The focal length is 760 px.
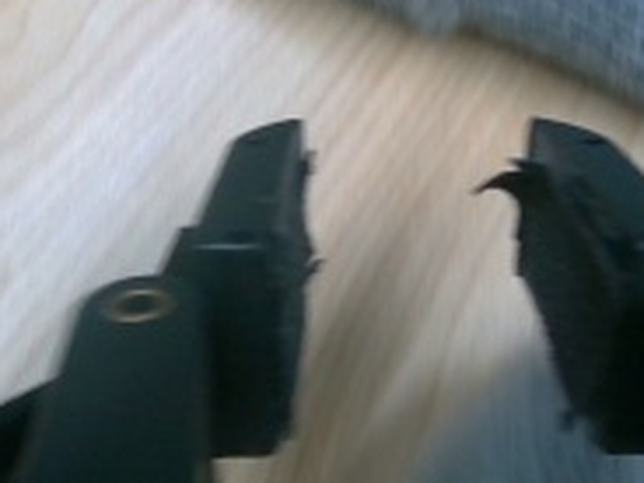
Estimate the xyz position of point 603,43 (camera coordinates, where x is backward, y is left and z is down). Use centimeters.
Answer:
(-13.8, -5.3, -3.7)

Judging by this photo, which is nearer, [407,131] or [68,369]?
[68,369]

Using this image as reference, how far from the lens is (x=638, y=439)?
83 millimetres

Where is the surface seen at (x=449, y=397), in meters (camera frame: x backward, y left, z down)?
(-0.133, -0.022, 0.027)

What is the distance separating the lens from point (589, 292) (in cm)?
8.2

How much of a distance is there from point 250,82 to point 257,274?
80 mm

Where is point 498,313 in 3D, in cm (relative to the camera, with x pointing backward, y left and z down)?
(-13.9, -3.3, 1.3)

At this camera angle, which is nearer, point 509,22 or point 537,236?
point 537,236

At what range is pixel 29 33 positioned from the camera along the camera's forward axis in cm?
14.9

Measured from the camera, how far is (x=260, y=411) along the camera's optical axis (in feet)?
0.273

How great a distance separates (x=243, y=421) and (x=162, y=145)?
0.074 metres

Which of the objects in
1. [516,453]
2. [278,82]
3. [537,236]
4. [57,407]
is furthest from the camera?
[278,82]

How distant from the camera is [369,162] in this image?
5.76 inches

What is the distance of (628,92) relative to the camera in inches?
5.76

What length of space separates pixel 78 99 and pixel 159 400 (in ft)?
0.319

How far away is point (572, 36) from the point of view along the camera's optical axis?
5.46 inches

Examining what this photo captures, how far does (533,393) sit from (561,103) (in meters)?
0.060

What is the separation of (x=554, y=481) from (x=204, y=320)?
0.079 meters

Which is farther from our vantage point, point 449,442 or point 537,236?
point 449,442

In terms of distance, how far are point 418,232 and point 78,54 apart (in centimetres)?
7.4

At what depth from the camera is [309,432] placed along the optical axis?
0.130 metres

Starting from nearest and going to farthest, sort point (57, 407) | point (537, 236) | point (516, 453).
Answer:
1. point (57, 407)
2. point (537, 236)
3. point (516, 453)

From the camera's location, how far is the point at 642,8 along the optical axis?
13.3 centimetres
